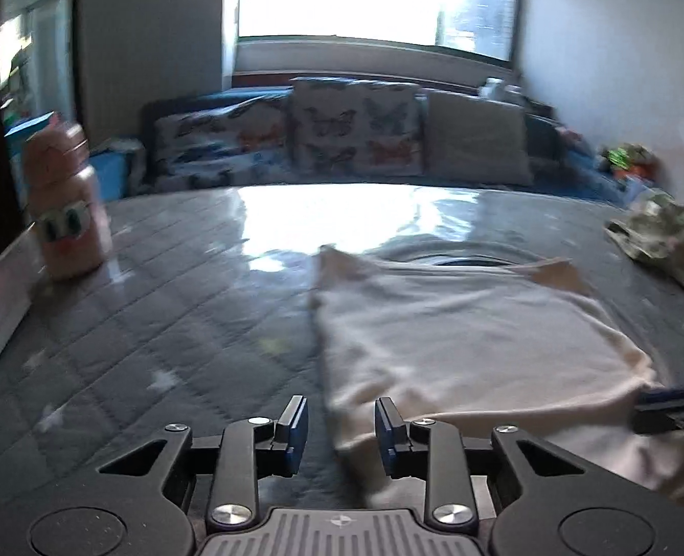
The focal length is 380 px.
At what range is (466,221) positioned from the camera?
0.479 m

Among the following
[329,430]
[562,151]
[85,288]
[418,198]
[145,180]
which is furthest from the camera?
[562,151]

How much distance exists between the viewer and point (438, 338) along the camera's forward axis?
10.97 inches

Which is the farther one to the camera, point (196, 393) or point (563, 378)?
point (563, 378)

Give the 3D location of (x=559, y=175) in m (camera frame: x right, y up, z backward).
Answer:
(1.264, 0.628, -1.918)

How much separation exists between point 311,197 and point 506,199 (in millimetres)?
319

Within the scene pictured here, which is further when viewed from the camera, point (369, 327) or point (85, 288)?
point (85, 288)

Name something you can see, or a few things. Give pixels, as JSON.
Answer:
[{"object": "greenish crumpled garment", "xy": [673, 241]}]

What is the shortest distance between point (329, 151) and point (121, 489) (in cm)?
171.9

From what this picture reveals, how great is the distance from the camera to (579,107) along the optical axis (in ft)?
6.284

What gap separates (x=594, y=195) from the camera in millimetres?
1674

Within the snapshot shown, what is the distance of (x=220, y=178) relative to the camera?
1438 millimetres

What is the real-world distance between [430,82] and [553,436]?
8.480 ft

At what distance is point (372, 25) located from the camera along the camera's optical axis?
7.397 feet

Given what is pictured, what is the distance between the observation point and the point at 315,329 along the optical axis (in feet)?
0.924

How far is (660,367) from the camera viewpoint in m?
0.257

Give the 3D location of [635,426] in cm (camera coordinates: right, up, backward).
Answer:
(18.5, -8.8, -17.2)

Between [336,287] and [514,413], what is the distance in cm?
17.3
